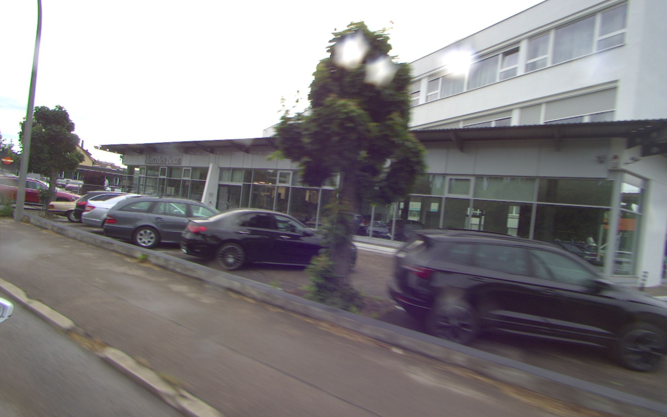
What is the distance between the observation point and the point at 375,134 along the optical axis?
5471 millimetres

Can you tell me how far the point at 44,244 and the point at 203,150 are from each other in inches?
699

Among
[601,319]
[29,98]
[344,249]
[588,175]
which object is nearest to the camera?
[601,319]

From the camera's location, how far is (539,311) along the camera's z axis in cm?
482

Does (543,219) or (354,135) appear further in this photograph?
(543,219)

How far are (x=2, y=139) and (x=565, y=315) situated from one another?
36.3 meters

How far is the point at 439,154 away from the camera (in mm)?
15315

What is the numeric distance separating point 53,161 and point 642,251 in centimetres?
2523

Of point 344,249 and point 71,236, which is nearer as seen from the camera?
point 344,249

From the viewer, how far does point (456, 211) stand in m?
21.7

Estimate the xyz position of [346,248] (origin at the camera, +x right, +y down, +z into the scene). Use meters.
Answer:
(0.21, 0.55, 6.33)

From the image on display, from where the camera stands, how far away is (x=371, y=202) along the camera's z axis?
643 cm

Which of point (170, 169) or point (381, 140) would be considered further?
point (170, 169)

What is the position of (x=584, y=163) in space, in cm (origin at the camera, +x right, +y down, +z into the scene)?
(894, -188, 1230)

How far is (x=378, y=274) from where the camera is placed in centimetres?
988

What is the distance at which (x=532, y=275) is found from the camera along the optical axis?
496 cm

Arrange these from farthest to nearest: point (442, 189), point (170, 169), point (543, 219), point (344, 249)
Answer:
point (170, 169) → point (442, 189) → point (543, 219) → point (344, 249)

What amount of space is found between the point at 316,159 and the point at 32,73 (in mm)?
9698

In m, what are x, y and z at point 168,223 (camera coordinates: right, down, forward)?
(-4.80, 0.15, 9.87)

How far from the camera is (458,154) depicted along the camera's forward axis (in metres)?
14.9

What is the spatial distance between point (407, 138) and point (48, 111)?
705 inches

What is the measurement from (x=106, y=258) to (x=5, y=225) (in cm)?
531

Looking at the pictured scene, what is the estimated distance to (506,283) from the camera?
4.83 meters
